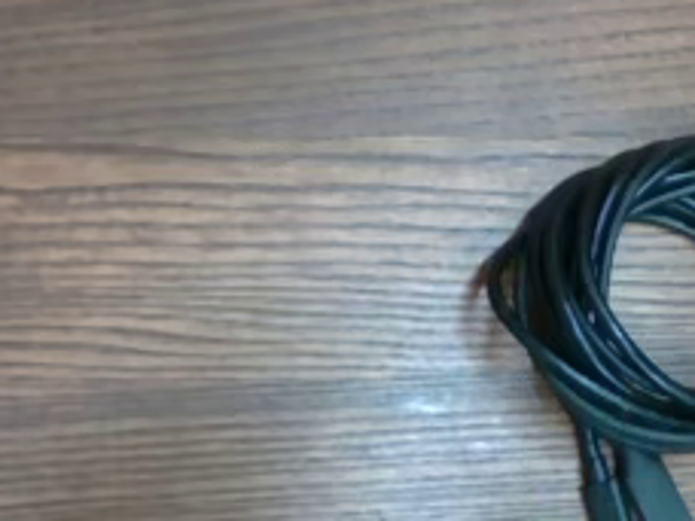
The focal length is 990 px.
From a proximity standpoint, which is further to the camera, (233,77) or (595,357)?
(233,77)

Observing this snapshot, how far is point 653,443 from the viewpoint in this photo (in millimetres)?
266

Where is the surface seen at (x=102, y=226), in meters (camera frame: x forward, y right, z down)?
(0.301, -0.068, -0.009)

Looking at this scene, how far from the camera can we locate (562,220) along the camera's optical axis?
28.4 centimetres

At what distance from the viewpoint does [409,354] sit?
297 millimetres

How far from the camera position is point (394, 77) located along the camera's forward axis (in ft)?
1.036

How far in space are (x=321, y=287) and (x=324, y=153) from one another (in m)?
0.041

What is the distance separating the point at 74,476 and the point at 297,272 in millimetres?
83

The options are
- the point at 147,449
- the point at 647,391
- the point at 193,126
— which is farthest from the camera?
the point at 193,126

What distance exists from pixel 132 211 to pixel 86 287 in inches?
1.00

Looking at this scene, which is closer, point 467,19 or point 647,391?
point 647,391

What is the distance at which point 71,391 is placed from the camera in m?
0.290

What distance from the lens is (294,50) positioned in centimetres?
31.6

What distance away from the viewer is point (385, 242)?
304 millimetres

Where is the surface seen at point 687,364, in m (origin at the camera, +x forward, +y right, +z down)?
(0.300, 0.107, 0.032)

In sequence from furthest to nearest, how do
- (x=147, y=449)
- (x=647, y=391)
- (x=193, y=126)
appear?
(x=193, y=126) → (x=147, y=449) → (x=647, y=391)

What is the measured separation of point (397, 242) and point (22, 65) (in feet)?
0.387

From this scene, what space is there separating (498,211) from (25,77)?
142mm

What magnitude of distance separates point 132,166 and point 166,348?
54 millimetres

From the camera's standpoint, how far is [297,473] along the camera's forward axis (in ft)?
0.945

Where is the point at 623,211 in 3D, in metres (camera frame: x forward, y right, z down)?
(0.282, 0.080, -0.014)

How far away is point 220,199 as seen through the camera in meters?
0.304

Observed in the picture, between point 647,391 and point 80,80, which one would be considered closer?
point 647,391
